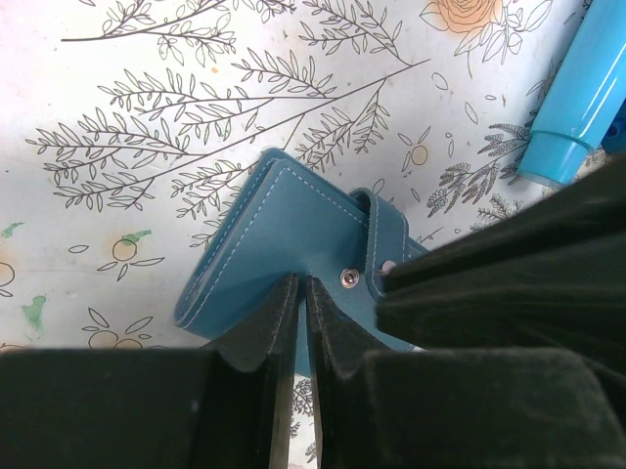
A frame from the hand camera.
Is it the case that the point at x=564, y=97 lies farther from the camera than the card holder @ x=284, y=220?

yes

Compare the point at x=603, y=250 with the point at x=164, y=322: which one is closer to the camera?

the point at x=603, y=250

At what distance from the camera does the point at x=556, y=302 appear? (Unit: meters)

0.071 meters

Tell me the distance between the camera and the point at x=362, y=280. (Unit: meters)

0.160 meters

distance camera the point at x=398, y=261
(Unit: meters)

0.148 meters

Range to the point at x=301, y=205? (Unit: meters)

0.145 meters

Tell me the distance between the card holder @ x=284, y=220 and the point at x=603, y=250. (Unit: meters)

0.097 meters

